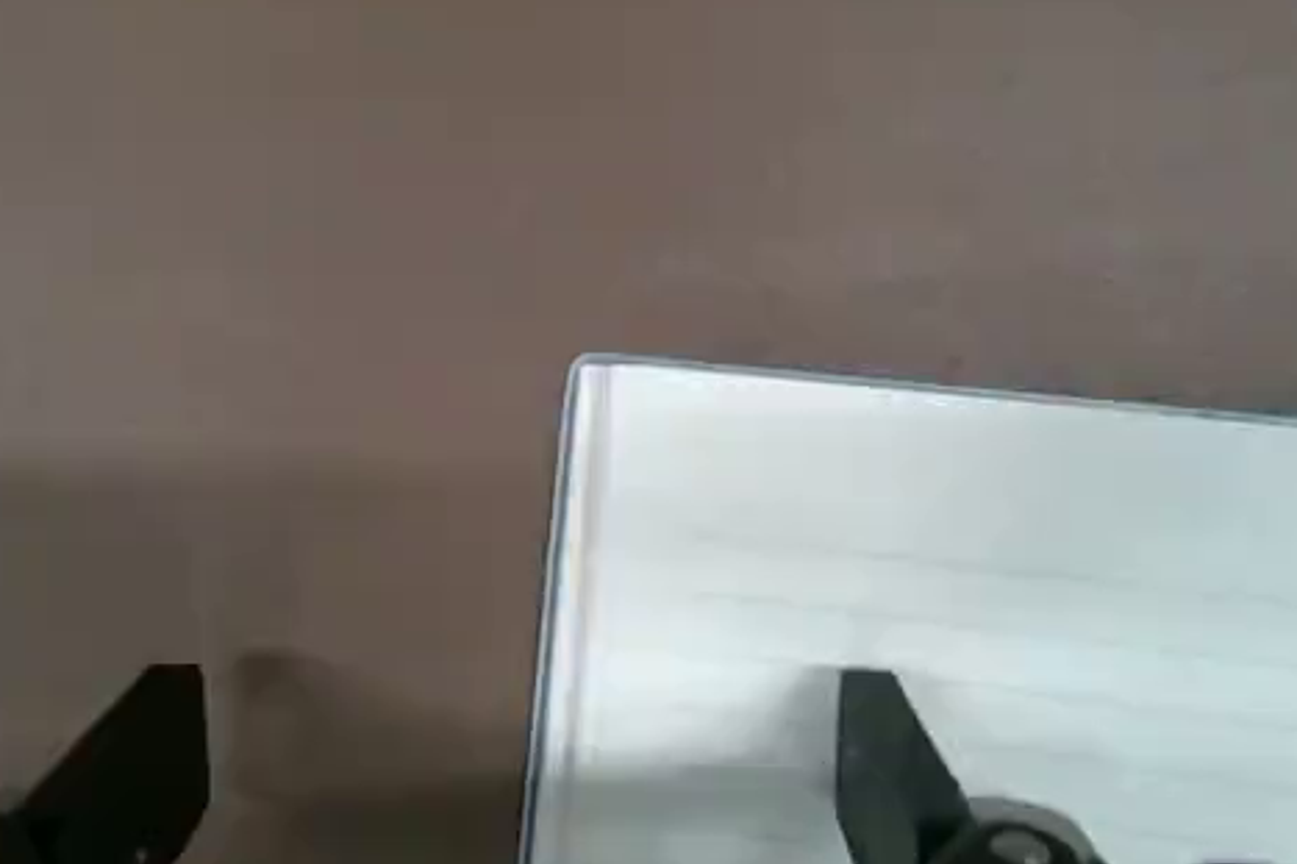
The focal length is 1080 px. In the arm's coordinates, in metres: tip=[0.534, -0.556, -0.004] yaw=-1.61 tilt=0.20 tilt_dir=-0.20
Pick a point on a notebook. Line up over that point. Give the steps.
Notebook: at (1170, 626)
Going straight down, the gripper lands at: (528, 684)
Gap right in the picture ~ 0.088 m
Gap up in the picture ~ 0.010 m
Picture right, in the arm's axes = (cos(yaw), sin(yaw)) = (cos(-1.61), sin(-1.61)) = (-0.039, -0.999)
Picture up, in the arm's axes = (-sin(yaw), cos(yaw)) = (0.999, -0.039)
Move = gap right * picture right + gap up * picture up = 0.088 * (-0.039, -0.999) + 0.010 * (0.999, -0.039) = (0.007, -0.088) m
Target = tip + move = (0.534, -0.556) + (0.007, -0.088) = (0.541, -0.644) m
Length of the move = sqrt(0.007**2 + (-0.088)**2) = 0.088 m
Lined up already (within 0.02 m)? 0.088 >= 0.02, so no
